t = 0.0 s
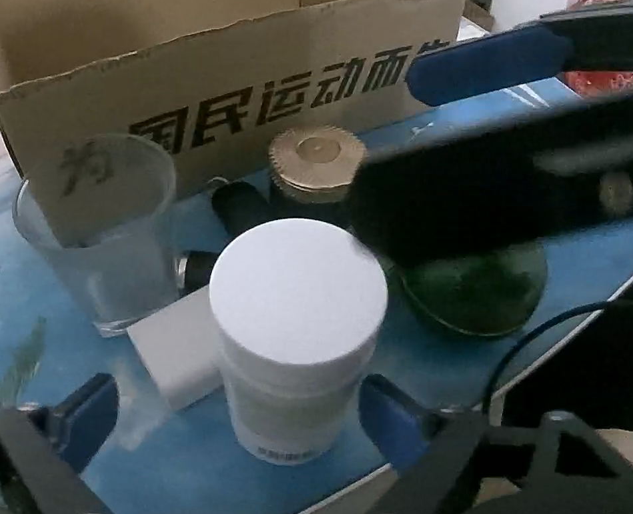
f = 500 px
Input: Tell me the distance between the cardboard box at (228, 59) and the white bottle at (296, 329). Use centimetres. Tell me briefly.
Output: Somewhere around 17.0 centimetres.
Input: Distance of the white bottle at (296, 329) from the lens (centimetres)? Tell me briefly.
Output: Around 13.3 centimetres.
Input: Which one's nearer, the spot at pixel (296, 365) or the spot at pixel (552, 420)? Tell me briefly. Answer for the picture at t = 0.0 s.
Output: Closer: the spot at pixel (552, 420)
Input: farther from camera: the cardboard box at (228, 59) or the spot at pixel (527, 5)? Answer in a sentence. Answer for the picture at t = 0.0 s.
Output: The spot at pixel (527, 5), it's more distant.
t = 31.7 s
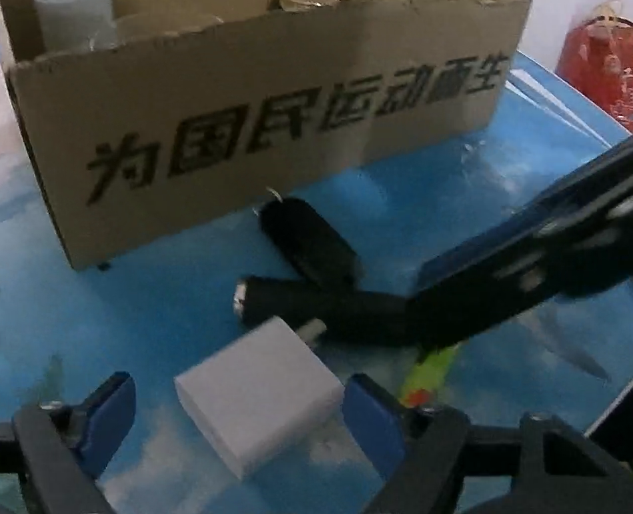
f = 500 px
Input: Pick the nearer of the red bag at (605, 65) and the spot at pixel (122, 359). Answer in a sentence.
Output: The spot at pixel (122, 359) is in front.
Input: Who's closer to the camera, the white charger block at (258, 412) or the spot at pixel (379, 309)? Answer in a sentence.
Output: That would be the white charger block at (258, 412).
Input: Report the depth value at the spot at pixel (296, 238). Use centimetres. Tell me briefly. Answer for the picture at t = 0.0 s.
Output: Maybe 15.2 centimetres.
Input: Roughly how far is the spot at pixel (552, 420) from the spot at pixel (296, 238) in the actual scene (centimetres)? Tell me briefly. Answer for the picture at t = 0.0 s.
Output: 9.2 centimetres or so.
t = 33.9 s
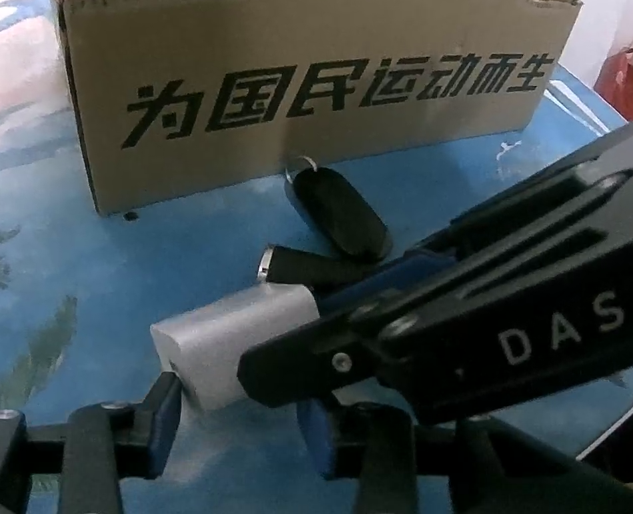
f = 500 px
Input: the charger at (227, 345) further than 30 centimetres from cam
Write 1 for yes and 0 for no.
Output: 0
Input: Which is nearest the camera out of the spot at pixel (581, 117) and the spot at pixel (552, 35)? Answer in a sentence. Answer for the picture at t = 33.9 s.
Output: The spot at pixel (552, 35) is closest.
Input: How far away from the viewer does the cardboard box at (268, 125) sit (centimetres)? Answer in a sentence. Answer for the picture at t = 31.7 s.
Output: I'd say 23.0 centimetres.
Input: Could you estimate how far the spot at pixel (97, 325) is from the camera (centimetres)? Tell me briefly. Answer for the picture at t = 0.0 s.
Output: 23.3 centimetres.
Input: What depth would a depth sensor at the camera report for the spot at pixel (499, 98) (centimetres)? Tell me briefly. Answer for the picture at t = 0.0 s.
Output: 41.6 centimetres, roughly.
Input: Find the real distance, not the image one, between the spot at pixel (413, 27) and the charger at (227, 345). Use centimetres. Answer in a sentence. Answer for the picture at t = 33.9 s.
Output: It's about 17.4 centimetres.
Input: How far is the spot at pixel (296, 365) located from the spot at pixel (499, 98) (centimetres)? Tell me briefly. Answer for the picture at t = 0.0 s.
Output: About 37.9 centimetres.
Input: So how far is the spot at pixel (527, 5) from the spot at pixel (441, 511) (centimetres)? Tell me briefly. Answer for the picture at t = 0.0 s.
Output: Close to 161.1 centimetres.
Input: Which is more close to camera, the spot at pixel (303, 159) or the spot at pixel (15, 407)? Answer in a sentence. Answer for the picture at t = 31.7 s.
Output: I'd say the spot at pixel (15, 407).
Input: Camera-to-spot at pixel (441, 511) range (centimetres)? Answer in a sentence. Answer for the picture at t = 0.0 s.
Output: I'd estimate 6.8 centimetres.
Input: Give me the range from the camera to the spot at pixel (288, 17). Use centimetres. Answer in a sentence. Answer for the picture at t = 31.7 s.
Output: It's roughly 19.0 centimetres from the lens.
